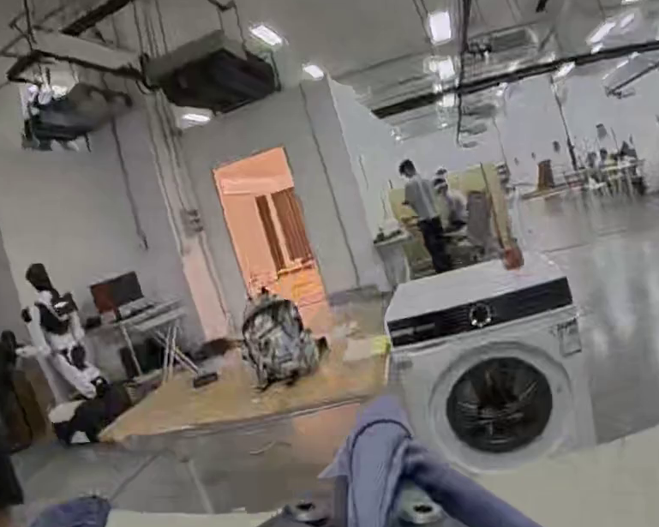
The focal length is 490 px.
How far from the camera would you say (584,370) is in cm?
134.9

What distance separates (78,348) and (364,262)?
3838 millimetres

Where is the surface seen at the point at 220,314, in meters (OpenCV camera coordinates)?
(-1.534, 0.705, 6.725)

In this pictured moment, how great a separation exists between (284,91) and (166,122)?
175.1 centimetres

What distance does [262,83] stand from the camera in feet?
20.02

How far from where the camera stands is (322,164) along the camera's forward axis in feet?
21.10

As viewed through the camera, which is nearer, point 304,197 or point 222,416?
point 222,416

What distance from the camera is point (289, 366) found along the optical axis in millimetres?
1503

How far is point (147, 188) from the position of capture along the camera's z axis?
6.26m

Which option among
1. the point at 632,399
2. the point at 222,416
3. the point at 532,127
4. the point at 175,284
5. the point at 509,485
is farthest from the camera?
the point at 532,127

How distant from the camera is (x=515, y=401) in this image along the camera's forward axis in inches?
58.57

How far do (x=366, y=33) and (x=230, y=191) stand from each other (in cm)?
437.6

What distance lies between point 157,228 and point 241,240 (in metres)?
1.26

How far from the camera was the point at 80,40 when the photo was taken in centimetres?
374.7

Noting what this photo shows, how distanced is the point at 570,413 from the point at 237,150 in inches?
238.36

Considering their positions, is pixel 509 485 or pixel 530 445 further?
pixel 530 445

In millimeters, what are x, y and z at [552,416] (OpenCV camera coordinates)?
(710, 490, 1403)

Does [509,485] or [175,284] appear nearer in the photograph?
[509,485]

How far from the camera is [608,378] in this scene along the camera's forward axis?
2.31 metres

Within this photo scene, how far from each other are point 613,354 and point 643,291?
3.819ft

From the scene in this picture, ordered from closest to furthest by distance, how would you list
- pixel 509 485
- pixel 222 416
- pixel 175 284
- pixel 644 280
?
pixel 509 485 < pixel 222 416 < pixel 644 280 < pixel 175 284

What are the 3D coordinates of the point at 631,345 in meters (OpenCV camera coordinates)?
(1.825, 0.498, 2.556)

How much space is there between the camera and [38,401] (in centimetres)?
441.6
